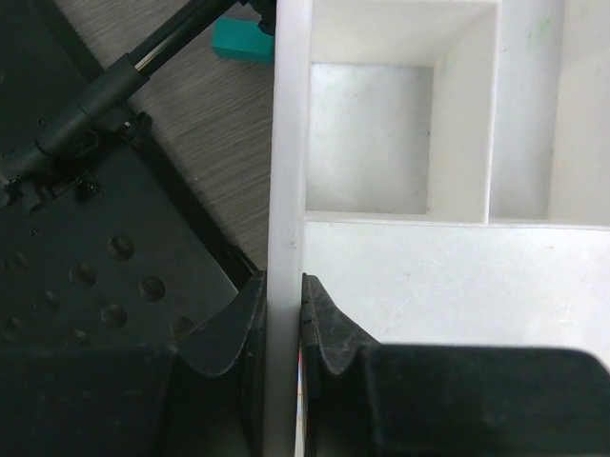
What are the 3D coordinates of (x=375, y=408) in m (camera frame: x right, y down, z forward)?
(0.005, 0.014, 0.031)

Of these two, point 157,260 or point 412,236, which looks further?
point 157,260

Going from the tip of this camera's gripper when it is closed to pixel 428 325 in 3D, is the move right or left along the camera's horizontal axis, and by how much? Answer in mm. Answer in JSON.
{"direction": "right", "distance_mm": 63}

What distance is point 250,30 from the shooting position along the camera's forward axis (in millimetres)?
332

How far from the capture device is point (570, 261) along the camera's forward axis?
0.609ft

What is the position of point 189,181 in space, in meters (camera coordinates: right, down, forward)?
(-0.104, -0.042, 0.366)

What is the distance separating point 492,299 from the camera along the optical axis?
0.608ft

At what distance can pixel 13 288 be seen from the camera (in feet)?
1.13

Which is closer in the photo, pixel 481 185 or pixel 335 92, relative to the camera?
pixel 481 185

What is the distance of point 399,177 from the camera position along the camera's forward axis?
0.655 ft

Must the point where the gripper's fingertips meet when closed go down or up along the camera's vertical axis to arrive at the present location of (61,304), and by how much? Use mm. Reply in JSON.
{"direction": "down", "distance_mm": 47}

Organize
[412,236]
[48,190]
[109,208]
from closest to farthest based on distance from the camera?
[412,236]
[48,190]
[109,208]

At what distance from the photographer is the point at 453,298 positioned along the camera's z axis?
0.605 ft

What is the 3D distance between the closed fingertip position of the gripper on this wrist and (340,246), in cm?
4.1

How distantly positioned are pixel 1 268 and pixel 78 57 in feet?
0.63

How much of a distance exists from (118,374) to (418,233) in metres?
0.16

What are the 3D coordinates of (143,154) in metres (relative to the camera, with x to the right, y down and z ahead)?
(-0.134, -0.061, 0.336)

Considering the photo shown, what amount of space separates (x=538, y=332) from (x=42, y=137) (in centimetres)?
32.3

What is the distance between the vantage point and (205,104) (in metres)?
0.36

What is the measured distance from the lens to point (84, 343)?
35.0cm

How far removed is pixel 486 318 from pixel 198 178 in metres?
0.27

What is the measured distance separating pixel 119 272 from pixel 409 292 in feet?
0.84

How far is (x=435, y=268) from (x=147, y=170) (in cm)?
24.7

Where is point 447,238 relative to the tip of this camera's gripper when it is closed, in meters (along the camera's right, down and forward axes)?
(0.070, -0.014, 0.033)

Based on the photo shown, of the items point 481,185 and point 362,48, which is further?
point 362,48

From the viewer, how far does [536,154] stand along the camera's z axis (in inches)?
7.89

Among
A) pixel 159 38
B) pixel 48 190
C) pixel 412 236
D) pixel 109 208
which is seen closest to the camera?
pixel 412 236
